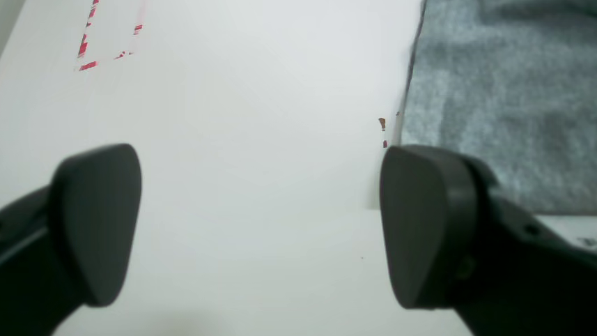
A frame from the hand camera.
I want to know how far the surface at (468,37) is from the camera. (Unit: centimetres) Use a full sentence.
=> From where the picture was taken, the surface at (468,37) is about 25.5 centimetres away.
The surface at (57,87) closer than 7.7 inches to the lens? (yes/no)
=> no
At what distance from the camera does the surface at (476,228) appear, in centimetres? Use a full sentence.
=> The surface at (476,228) has a depth from the camera of 7.5 centimetres.
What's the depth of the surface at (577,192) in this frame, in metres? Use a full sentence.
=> The camera is separated from the surface at (577,192) by 0.188 metres.
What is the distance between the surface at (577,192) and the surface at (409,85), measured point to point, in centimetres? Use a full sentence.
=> The vector from the surface at (577,192) to the surface at (409,85) has a length of 11.2 centimetres.
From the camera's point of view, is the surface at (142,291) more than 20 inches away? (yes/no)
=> no
